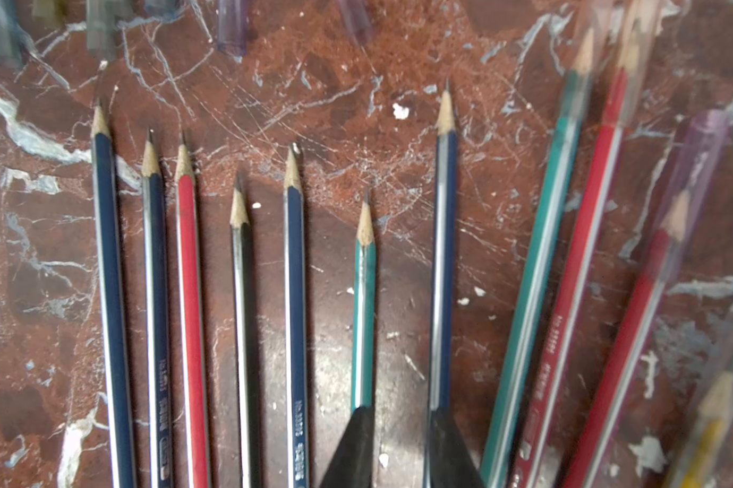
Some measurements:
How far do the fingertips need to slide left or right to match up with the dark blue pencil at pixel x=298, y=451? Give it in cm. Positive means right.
-3.6

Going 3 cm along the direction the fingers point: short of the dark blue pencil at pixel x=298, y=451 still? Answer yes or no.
No.

